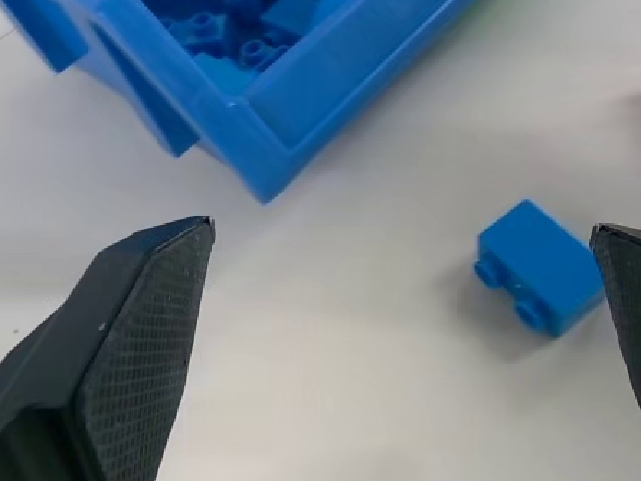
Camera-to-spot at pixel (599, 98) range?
18.0 cm
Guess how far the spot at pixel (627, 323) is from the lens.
8.9 cm
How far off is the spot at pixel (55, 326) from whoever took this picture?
6.8 cm
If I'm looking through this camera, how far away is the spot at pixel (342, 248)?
17.2 cm
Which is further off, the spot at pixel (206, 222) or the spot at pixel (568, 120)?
The spot at pixel (568, 120)
